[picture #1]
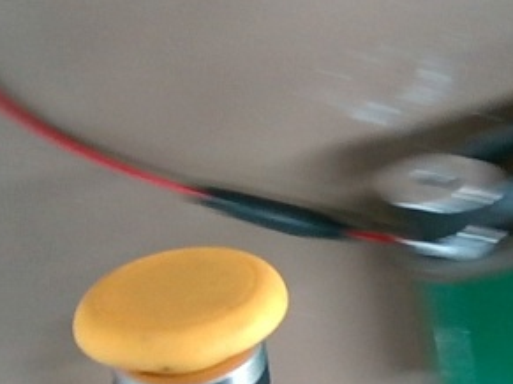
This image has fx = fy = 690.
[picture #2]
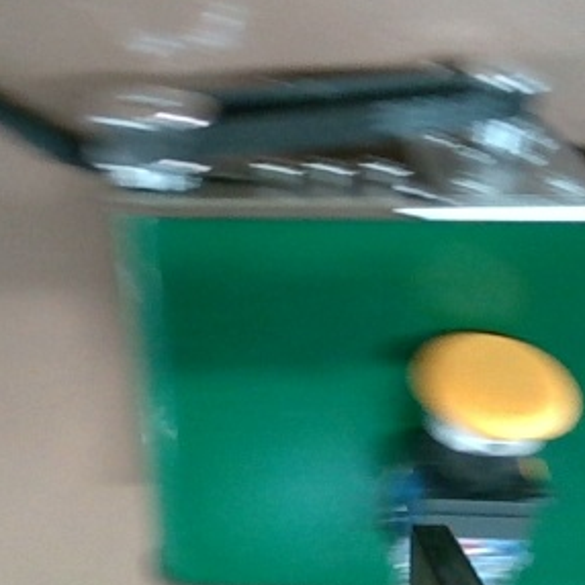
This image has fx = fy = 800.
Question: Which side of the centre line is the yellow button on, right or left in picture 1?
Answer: Left.

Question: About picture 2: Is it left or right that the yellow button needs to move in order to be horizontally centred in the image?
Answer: Left.

